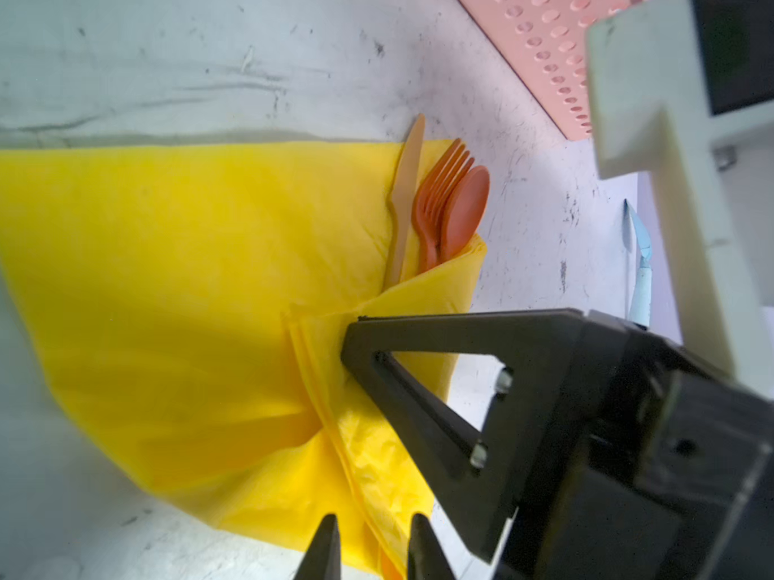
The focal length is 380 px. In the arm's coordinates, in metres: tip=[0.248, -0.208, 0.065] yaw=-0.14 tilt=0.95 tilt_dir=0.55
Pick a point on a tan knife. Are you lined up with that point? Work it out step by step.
Tan knife: pixel (401, 196)
Where the gripper would land if lowered straight down: (274, 495)
Error right in the picture ≈ 0.059 m
Error up in the picture ≈ 0.108 m
Picture right, in the arm's axes = (cos(yaw), sin(yaw)) = (cos(-0.14), sin(-0.14)) = (0.990, -0.140)
Picture up, in the arm's axes = (-sin(yaw), cos(yaw)) = (0.140, 0.990)
Move = error right · picture right + error up · picture up = 0.059 · (0.990, -0.140) + 0.108 · (0.140, 0.990) = (0.074, 0.099) m
Target = tip + move = (0.248, -0.208) + (0.074, 0.099) = (0.322, -0.109) m
Length of the move = √(0.074² + 0.099²) = 0.124 m
Lined up (within 0.02 m)? 0.124 ≥ 0.02, so no
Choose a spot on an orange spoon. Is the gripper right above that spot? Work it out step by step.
Orange spoon: pixel (465, 206)
Where the gripper would land if lowered straight down: (274, 495)
Error right in the picture ≈ 0.100 m
Error up in the picture ≈ 0.113 m
Picture right, in the arm's axes = (cos(yaw), sin(yaw)) = (cos(-0.14), sin(-0.14)) = (0.990, -0.140)
Picture up, in the arm's axes = (-sin(yaw), cos(yaw)) = (0.140, 0.990)
Move = error right · picture right + error up · picture up = 0.100 · (0.990, -0.140) + 0.113 · (0.140, 0.990) = (0.115, 0.098) m
Target = tip + move = (0.248, -0.208) + (0.115, 0.098) = (0.363, -0.110) m
Length of the move = √(0.115² + 0.098²) = 0.151 m
Lined up (within 0.02 m)? 0.151 ≥ 0.02, so no
